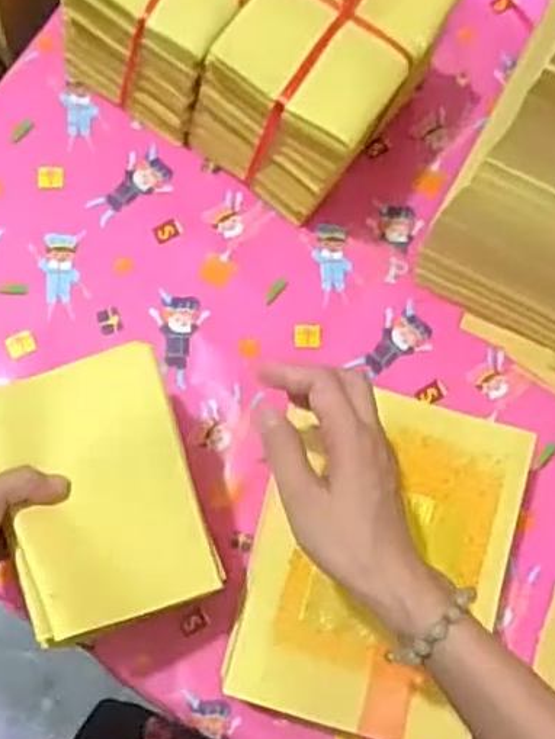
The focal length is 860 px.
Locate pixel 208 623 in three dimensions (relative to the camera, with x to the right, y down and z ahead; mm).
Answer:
(-51, 187, 613)

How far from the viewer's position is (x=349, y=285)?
71.4 centimetres

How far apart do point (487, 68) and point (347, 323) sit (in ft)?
0.873

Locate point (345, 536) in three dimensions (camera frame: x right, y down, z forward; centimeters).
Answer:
(3.4, 8.5, 43.4)

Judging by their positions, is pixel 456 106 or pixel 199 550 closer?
pixel 199 550

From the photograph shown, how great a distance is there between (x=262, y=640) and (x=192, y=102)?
40.5 cm

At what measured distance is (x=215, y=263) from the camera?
70.4 centimetres

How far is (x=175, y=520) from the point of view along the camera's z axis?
0.521 meters

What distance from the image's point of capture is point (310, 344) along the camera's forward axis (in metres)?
0.688

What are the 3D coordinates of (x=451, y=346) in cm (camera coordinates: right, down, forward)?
(13.8, -1.7, 70.9)

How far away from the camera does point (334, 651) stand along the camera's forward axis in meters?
0.548

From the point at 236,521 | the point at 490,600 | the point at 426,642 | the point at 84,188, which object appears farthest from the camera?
the point at 84,188

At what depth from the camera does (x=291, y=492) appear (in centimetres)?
45.0

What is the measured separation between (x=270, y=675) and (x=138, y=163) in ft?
1.394

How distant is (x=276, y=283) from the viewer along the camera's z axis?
70.1cm

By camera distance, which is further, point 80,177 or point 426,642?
point 80,177

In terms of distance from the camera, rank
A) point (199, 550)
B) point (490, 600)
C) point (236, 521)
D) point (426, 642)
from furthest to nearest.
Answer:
point (236, 521), point (490, 600), point (199, 550), point (426, 642)

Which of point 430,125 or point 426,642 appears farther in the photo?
point 430,125

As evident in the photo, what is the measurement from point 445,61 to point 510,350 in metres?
0.272

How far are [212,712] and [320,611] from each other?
4.74 inches

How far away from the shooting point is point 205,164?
0.728 meters

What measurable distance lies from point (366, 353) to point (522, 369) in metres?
0.126

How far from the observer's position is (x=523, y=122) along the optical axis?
1.806 ft
